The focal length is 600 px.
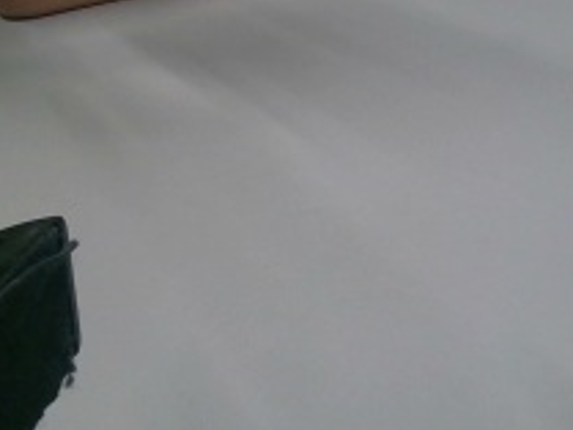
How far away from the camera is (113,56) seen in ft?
1.229

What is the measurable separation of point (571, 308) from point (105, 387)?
0.142 m

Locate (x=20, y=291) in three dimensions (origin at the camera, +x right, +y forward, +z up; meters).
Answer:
(-0.032, 0.074, -0.009)

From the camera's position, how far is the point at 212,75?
1.132 feet

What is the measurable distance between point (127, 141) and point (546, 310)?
19.9cm

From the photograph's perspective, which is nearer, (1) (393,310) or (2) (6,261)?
(2) (6,261)

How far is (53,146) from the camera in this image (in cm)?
28.8

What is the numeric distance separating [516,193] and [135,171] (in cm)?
16.2

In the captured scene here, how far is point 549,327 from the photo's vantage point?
178 mm

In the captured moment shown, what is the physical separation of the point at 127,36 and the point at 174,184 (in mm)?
190

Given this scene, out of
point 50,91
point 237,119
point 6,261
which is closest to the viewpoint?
point 6,261

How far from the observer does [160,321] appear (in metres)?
0.191

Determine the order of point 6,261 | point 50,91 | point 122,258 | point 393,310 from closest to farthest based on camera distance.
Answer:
point 6,261 < point 393,310 < point 122,258 < point 50,91

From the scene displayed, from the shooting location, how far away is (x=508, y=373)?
0.165 m

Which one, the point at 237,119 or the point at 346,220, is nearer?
the point at 346,220

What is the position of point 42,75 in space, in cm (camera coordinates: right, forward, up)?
(-14.4, 35.6, 8.3)

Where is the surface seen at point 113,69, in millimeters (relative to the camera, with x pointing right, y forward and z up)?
(-102, 356, 87)

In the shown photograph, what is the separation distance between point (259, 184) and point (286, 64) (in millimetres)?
128

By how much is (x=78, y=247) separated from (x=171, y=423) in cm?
9.0

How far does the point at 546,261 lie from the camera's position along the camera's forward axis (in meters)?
0.201

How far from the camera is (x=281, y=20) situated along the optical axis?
41.3cm

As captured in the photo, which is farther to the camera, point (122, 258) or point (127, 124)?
point (127, 124)

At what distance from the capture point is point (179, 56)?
0.370m
